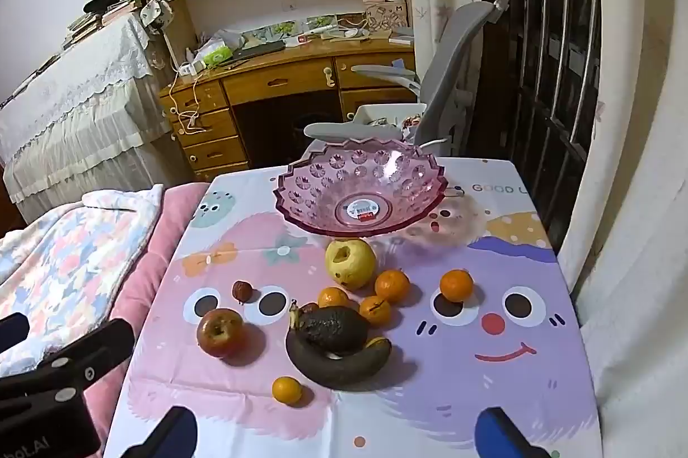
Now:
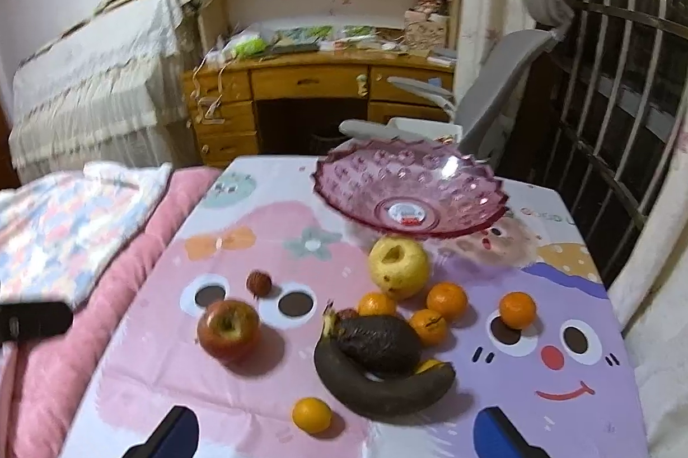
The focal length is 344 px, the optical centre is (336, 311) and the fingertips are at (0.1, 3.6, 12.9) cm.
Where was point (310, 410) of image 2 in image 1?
[284, 386]
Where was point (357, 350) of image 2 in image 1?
[315, 337]
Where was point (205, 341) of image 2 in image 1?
[204, 344]
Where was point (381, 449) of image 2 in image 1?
[342, 412]
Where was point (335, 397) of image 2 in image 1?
[304, 375]
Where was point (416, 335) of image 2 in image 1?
[364, 318]
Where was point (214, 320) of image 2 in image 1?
[207, 328]
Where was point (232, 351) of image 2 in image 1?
[224, 349]
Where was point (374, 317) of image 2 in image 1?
[327, 309]
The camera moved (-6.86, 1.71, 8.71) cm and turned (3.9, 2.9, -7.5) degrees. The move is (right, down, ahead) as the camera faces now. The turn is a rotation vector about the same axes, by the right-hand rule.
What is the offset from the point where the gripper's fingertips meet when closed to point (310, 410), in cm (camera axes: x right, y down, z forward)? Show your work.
In image 1: (284, 386)
Lens distortion: small
Corrected for the turn = (284, 386) rotated by (-3.9, -2.9, 7.5) degrees = (254, 403)
Disparity in x = 254 − 310 = -56 px
Pixels from centre = 254 − 336 = -82 px
Depth = (focal length × move right − pixels from centre × move ahead) ÷ disparity = (344 × (-6.86) − (-82) × 8.71) ÷ (-56) = (-2359.84 − (-714.22)) ÷ (-56) = -1645.62 ÷ (-56) = 29.4 cm
Right of the camera ≈ -2.3 cm
Down from the camera ≈ 8.8 cm
Offset = (right, down, depth) − fingertips = (-2.3, 8.8, 29.4) − (0.1, 3.6, 12.9) = (-2.4, 5.2, 16.5) cm
Between the fingers? no
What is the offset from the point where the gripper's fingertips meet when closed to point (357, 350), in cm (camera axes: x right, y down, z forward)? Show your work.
In image 1: (315, 337)
Lens distortion: small
Corrected for the turn = (315, 337) rotated by (-3.9, -2.9, 7.5) degrees = (292, 357)
Disparity in x = 292 − 357 = -65 px
Pixels from centre = 292 − 336 = -44 px
Depth = (focal length × move right − pixels from centre × move ahead) ÷ disparity = (344 × (-6.86) − (-44) × 8.71) ÷ (-65) = (-2359.84 − (-383.24)) ÷ (-65) = -1976.6 ÷ (-65) = 30.4 cm
Right of the camera = (x − centre x) × depth ÷ focal length = (357 − 336) × 30.4 ÷ 344 = 1.9 cm
Down from the camera = (y − centre y) × depth ÷ focal length = (350 − 311) × 30.4 ÷ 344 = 3.4 cm
Offset = (right, down, depth) − fingertips = (1.9, 3.4, 30.4) − (0.1, 3.6, 12.9) = (1.8, -0.2, 17.5) cm
Between the fingers? no
